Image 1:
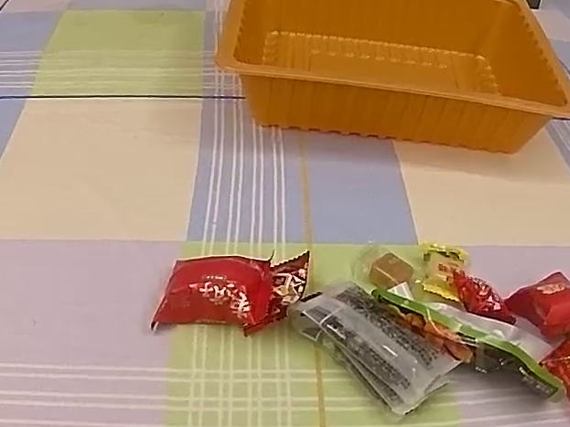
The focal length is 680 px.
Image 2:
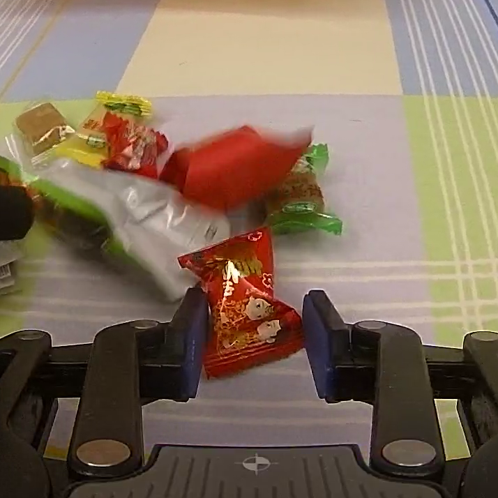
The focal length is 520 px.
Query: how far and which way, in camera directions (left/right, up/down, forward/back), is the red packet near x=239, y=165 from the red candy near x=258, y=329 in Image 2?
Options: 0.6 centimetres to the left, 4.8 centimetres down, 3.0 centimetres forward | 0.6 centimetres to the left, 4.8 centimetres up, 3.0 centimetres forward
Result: 0.6 centimetres to the left, 4.8 centimetres up, 3.0 centimetres forward
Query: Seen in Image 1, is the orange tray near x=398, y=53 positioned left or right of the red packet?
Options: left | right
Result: right
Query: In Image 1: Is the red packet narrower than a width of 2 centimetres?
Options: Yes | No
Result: No
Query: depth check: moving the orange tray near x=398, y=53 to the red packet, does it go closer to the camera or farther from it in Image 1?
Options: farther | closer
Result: closer
